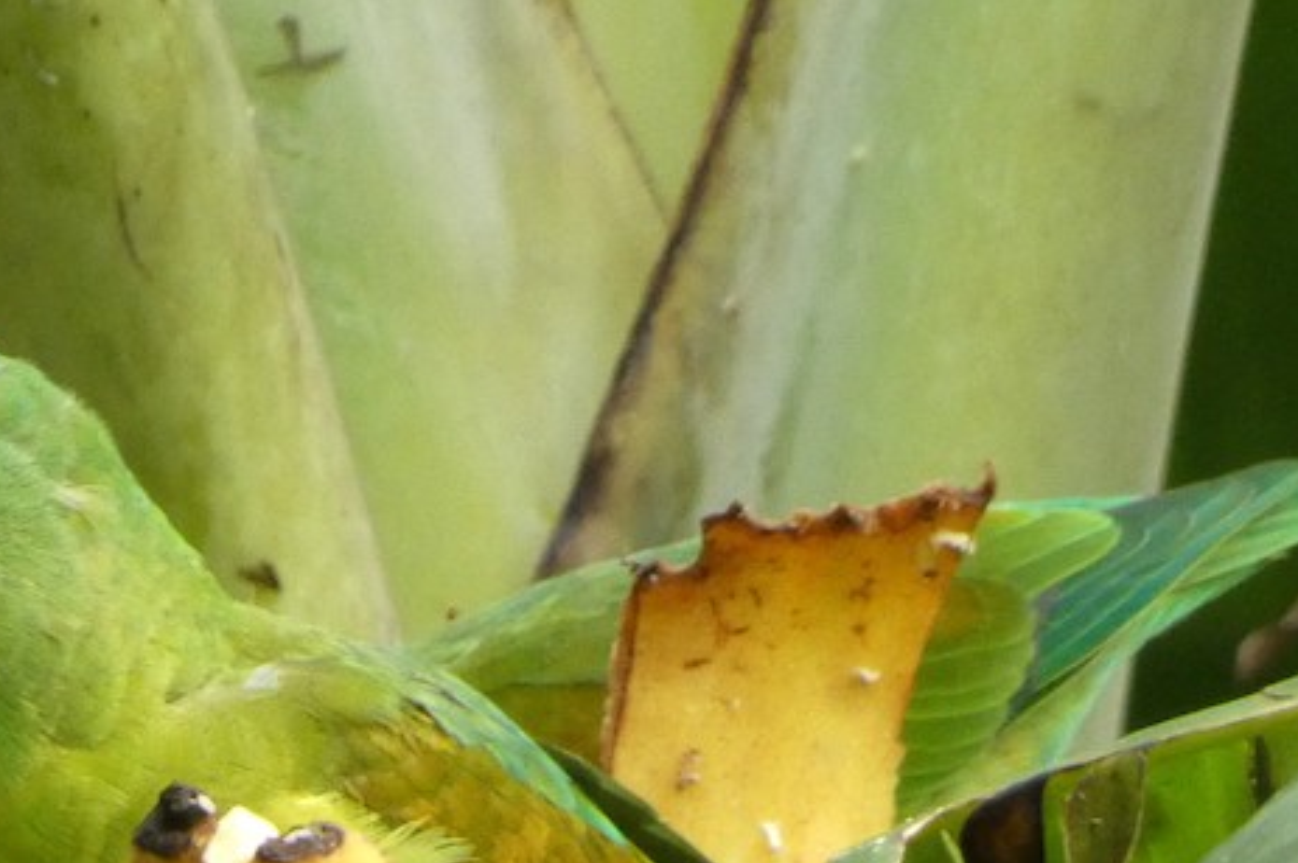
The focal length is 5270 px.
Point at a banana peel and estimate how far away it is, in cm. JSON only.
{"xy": [783, 679], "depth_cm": 38.6}
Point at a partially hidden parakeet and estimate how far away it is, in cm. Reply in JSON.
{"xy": [102, 707], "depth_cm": 43.6}
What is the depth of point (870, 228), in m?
0.409
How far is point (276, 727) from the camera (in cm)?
42.2
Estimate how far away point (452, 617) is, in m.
0.428
